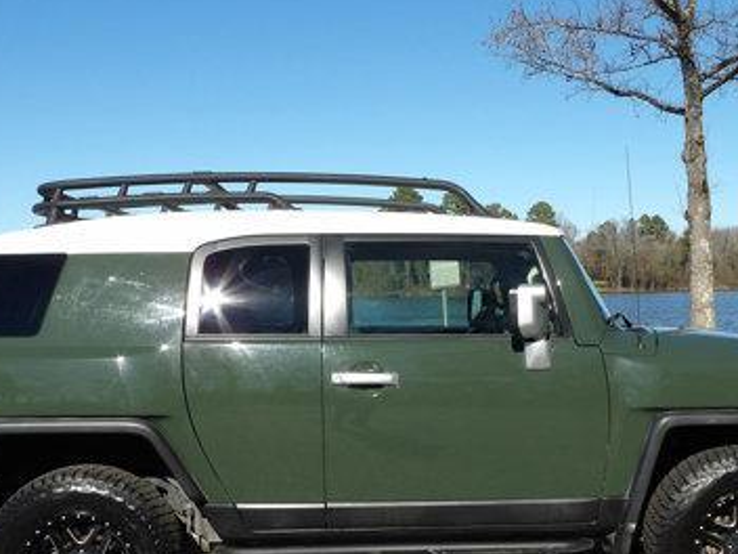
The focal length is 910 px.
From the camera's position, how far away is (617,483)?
3928 millimetres

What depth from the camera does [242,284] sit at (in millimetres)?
4083

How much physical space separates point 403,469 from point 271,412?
62 cm

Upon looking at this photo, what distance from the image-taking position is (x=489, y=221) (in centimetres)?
422

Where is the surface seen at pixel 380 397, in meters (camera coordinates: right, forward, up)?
(0.05, 3.89, -0.52)

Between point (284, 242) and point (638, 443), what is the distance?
5.94 feet

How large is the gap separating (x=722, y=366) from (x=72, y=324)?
288 cm

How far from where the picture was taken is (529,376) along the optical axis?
393 cm

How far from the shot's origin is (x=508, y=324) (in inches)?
160

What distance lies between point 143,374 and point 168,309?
0.99ft

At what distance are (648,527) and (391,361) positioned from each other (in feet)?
4.46

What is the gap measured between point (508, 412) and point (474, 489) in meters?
0.37

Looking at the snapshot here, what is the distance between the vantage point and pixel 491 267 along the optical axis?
4183 millimetres

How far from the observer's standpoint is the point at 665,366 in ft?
13.0

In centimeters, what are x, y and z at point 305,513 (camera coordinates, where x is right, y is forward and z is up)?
(-28, 394, -103)

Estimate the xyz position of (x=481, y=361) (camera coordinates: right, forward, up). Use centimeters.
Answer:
(49, 394, -37)

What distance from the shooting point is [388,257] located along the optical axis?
4.13 m

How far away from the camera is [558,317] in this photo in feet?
13.3
